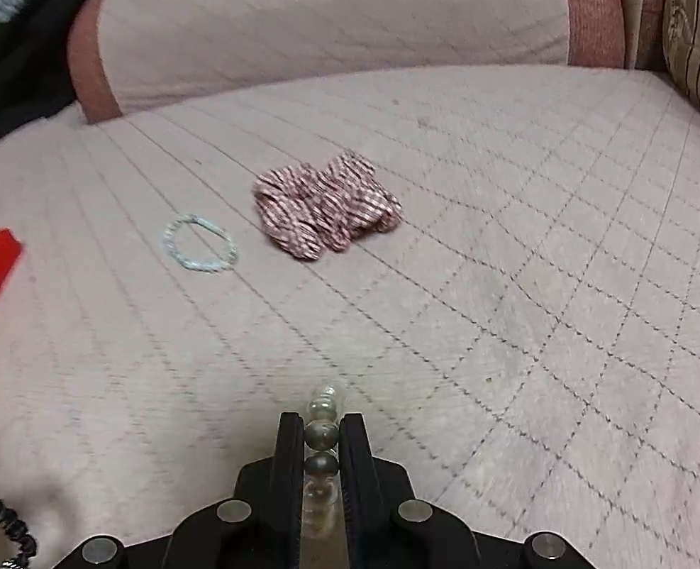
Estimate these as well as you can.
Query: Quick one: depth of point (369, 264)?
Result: ~0.263 metres
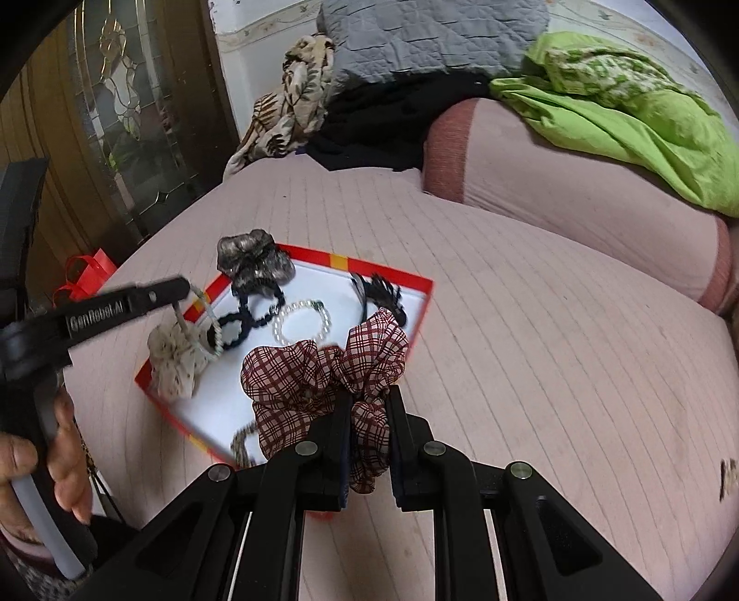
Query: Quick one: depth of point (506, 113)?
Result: ~0.400 metres
